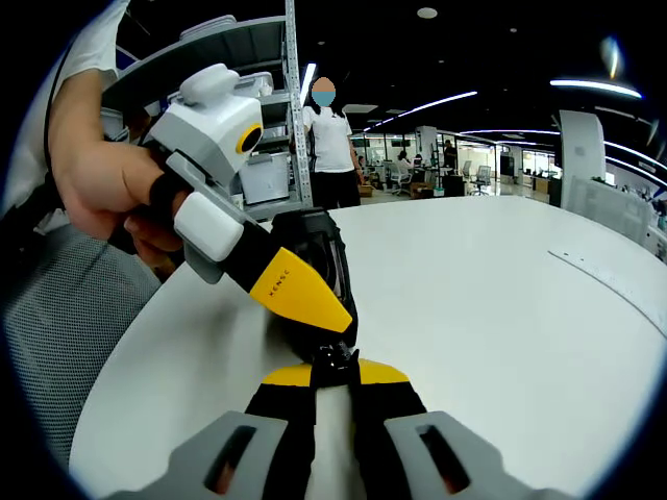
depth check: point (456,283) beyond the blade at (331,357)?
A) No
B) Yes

B) Yes

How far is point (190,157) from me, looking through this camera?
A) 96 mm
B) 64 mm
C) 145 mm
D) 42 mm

A) 96 mm

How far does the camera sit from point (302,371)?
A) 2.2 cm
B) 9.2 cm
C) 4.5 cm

B) 9.2 cm

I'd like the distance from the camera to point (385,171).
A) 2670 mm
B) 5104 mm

B) 5104 mm

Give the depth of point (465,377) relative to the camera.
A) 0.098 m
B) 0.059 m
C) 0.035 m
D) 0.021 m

A) 0.098 m

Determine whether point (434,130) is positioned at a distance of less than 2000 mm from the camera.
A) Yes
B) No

B) No

